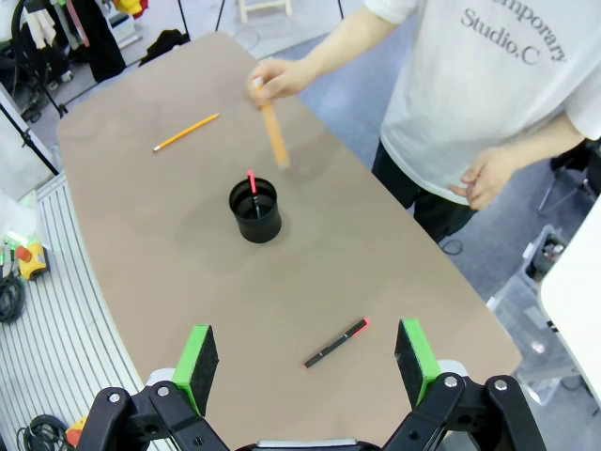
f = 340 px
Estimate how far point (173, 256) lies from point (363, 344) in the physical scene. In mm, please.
390

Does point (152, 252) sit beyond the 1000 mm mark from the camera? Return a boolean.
False

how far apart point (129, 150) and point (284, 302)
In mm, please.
528

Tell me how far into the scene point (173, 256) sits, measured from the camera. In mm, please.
631

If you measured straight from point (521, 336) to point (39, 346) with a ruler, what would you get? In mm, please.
1850

